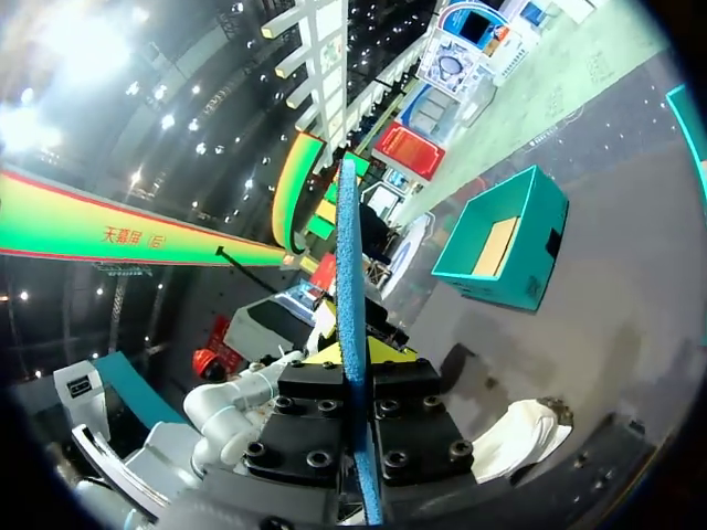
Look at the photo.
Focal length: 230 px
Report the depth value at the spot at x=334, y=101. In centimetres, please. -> 698.5 cm
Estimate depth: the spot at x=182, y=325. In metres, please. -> 6.440 m
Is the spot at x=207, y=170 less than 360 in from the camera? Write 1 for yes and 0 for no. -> 1
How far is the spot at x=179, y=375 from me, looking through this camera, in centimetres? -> 567.1 cm
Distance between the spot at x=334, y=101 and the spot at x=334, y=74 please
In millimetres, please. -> 1105 mm
